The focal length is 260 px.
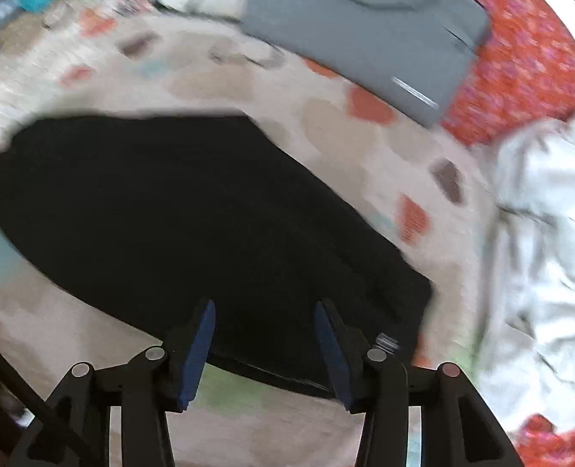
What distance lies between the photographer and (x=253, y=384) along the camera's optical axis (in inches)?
7.32

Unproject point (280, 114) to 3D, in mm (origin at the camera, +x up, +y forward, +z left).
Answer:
(145, 295, 7)

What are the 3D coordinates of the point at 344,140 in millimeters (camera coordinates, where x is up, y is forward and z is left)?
(117, 310, -73)

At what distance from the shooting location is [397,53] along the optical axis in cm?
31.5

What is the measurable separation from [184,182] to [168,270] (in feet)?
0.27

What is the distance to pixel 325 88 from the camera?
0.34 m

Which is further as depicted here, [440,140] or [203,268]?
[440,140]

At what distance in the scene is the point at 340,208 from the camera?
0.816ft

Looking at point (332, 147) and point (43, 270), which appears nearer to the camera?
point (43, 270)

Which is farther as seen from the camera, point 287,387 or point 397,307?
point 397,307

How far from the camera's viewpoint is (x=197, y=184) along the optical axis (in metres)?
0.22

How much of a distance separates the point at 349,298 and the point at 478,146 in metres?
0.49

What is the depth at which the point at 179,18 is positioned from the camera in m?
0.34

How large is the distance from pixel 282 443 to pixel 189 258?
183 mm

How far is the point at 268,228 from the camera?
0.745 ft

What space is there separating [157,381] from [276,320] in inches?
5.93

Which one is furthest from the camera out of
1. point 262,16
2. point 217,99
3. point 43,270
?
point 262,16

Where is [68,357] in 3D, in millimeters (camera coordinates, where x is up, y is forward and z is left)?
(-108, 144, 184)

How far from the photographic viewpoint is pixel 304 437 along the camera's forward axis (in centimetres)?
17.9

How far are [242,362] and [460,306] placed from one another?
10.76 inches

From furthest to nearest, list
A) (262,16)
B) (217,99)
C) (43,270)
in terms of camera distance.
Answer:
1. (262,16)
2. (217,99)
3. (43,270)

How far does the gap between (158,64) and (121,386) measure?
0.41 meters

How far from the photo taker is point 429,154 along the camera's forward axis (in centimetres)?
34.9
